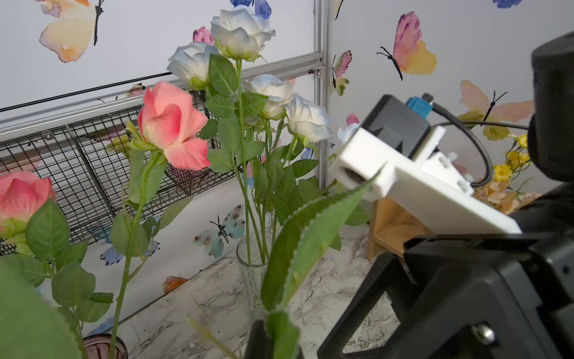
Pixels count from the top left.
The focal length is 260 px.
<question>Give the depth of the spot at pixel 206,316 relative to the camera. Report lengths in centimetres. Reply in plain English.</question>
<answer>Estimated at 52.6 centimetres.</answer>
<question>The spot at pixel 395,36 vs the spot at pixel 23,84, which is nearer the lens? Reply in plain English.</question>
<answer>The spot at pixel 23,84, by the look of it.</answer>
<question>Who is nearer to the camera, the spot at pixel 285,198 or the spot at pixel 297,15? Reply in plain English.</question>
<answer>Going with the spot at pixel 285,198.</answer>
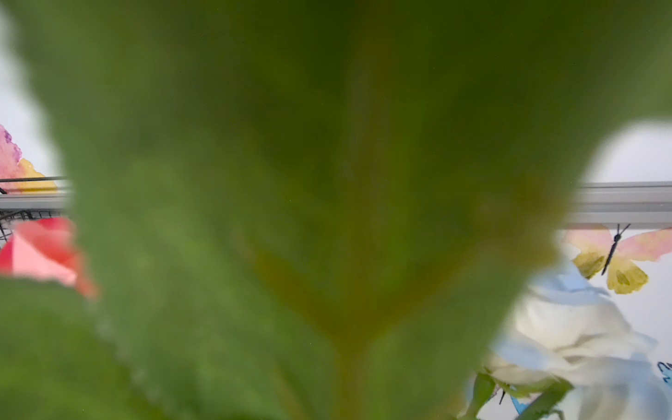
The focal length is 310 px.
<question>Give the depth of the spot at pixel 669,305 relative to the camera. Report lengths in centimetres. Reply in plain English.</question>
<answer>Estimated at 34.9 centimetres.</answer>
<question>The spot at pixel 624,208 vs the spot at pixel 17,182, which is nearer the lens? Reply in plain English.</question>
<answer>The spot at pixel 624,208, by the look of it.</answer>
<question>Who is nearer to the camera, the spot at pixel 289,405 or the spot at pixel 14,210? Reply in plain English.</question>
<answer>Going with the spot at pixel 289,405.</answer>
